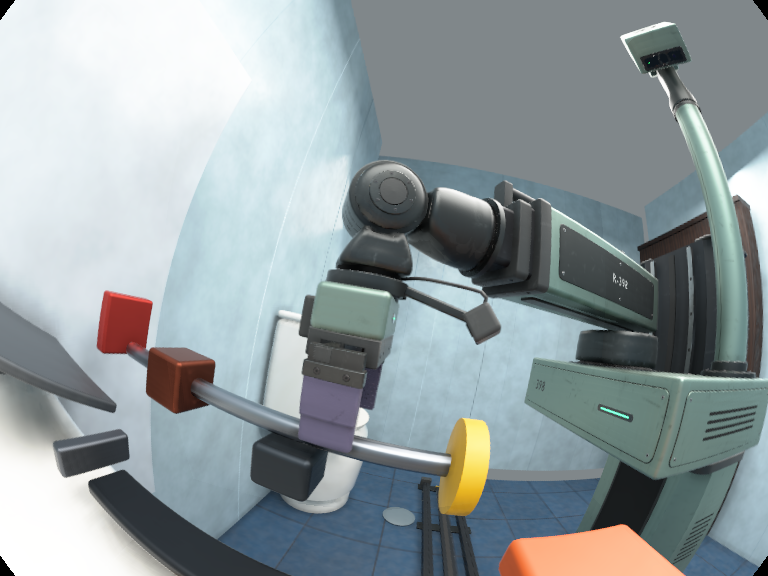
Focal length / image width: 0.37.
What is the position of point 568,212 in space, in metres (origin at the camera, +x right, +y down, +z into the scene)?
(1.734, -0.710, 2.195)

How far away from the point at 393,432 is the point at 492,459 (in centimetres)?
88.0

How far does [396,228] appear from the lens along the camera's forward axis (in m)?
0.217

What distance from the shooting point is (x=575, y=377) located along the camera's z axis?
30.0 cm

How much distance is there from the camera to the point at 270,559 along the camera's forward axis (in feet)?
2.204

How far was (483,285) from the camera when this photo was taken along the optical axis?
0.293 metres

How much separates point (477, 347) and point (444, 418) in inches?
24.71

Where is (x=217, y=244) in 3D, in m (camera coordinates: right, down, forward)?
(-0.466, -0.122, 0.689)

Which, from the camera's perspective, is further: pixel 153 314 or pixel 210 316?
pixel 210 316

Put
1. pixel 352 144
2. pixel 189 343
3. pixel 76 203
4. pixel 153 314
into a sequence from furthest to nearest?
pixel 352 144 → pixel 189 343 → pixel 153 314 → pixel 76 203

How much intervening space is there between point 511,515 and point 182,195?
6.811 ft

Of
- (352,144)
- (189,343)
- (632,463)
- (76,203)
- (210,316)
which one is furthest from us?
(352,144)

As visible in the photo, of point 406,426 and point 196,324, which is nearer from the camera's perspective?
point 196,324

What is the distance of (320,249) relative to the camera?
1.457m

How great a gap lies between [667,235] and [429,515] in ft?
8.485

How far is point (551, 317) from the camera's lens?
207.1cm

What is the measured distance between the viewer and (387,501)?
1.327 metres

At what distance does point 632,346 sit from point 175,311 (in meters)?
0.900

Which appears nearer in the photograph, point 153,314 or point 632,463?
point 632,463

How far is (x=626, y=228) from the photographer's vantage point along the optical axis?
6.850ft

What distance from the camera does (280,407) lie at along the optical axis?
1019mm

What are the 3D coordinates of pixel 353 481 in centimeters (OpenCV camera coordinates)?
(-15.8, 100.5, 122.2)

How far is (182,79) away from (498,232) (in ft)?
1.653
